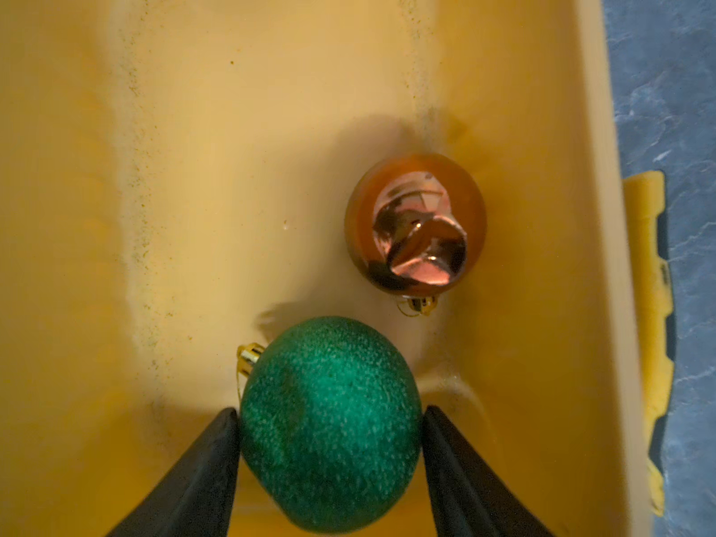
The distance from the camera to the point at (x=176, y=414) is 12 cm.
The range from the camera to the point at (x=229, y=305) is 12 cm.
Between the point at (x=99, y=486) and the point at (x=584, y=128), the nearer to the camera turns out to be the point at (x=584, y=128).
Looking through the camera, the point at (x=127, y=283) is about 12 cm away.
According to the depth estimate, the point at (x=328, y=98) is 13 cm from the camera.
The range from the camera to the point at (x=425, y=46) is 13 cm.
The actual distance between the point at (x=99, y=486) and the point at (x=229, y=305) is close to 7 cm.
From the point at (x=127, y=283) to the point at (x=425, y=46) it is 15 cm.
